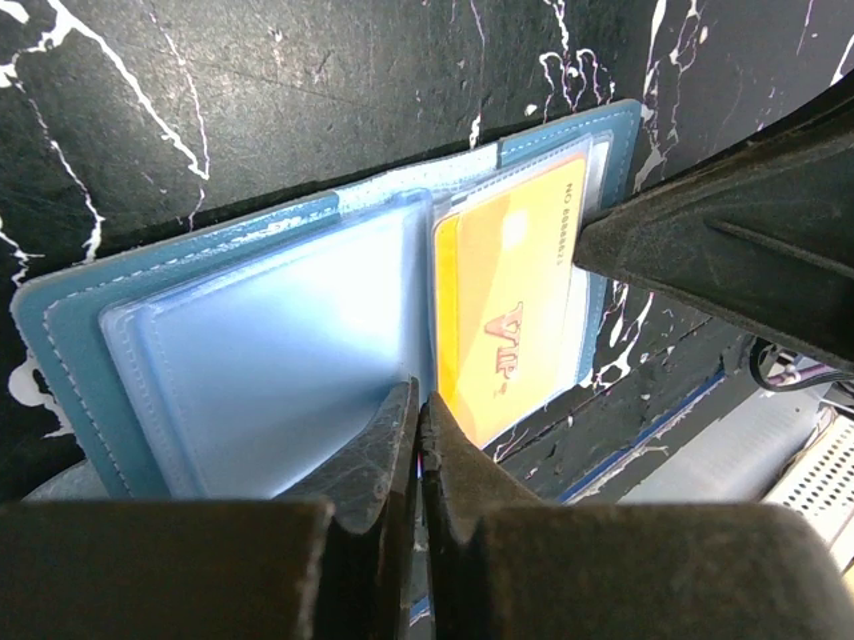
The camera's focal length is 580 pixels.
Say whether the orange credit card is less than 20mm from the pincer tips.
Options: Yes | No
Answer:
No
In this picture, how far from the camera is the wallet?
Options: 67mm | 111mm
Answer:
111mm
teleop check: sideways distance from claw to the wallet?
Options: 36mm right | 36mm left
Answer:
36mm left
